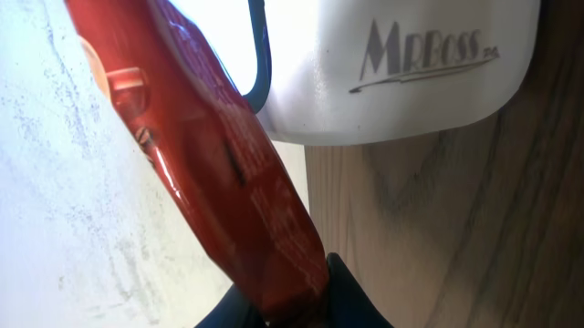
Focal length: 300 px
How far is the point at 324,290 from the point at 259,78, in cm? 5.4cm
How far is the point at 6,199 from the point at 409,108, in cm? 22.8cm
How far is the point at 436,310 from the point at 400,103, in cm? 11.4cm
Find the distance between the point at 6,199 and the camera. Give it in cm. 17.6cm
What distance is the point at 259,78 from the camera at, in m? 0.076m
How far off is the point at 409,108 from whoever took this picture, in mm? 70mm
